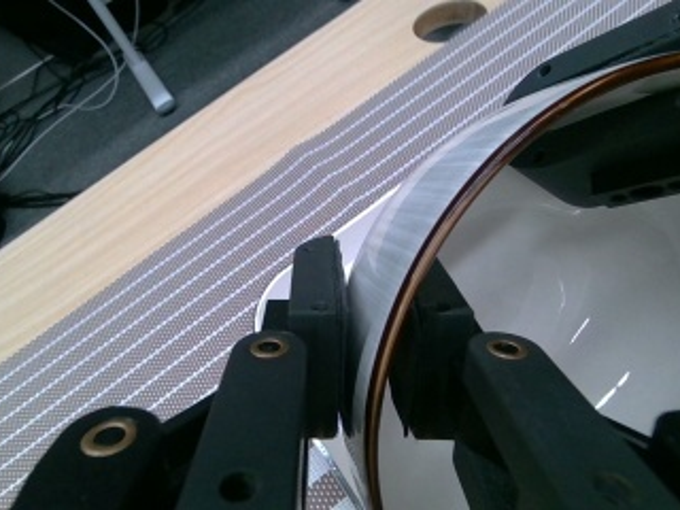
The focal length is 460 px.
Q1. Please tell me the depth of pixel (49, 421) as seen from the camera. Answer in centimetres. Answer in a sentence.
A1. The distance from the camera to pixel (49, 421) is 22.5 cm.

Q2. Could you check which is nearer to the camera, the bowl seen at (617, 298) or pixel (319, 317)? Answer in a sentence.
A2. When the bowl seen at (617, 298) and pixel (319, 317) are compared by distance to the camera, the closer is pixel (319, 317).

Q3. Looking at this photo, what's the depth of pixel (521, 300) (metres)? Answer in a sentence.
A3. The range from the camera to pixel (521, 300) is 0.131 m.

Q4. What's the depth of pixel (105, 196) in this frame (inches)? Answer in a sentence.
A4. The distance from the camera to pixel (105, 196) is 12.5 in.

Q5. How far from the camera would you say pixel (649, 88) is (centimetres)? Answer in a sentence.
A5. The estimated depth of pixel (649, 88) from the camera is 8.3 cm.

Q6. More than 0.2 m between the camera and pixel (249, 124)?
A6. Yes

